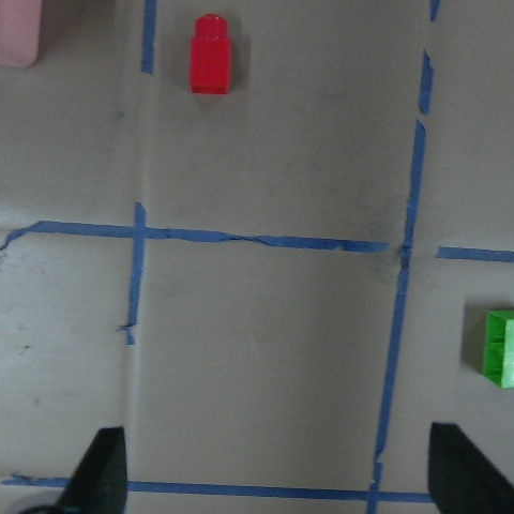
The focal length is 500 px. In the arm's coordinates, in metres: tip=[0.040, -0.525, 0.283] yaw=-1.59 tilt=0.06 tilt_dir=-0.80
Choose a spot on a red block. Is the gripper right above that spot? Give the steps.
Red block: at (210, 45)
Where the gripper would land: (239, 298)
Gap right in the picture ≈ -0.020 m
Gap up in the picture ≈ 0.207 m
Picture right, in the arm's axes = (cos(yaw), sin(yaw)) = (cos(-1.59), sin(-1.59)) = (-0.019, -1.000)
Picture up, in the arm's axes = (-sin(yaw), cos(yaw)) = (1.000, -0.019)
Move = gap right · picture right + gap up · picture up = -0.020 · (-0.019, -1.000) + 0.207 · (1.000, -0.019) = (0.207, 0.016) m
Target = tip + move = (0.040, -0.525) + (0.207, 0.016) = (0.247, -0.509) m
Length of the move = √(0.207² + 0.016²) = 0.208 m
Lined up (within 0.02 m)? 0.208 ≥ 0.02, so no
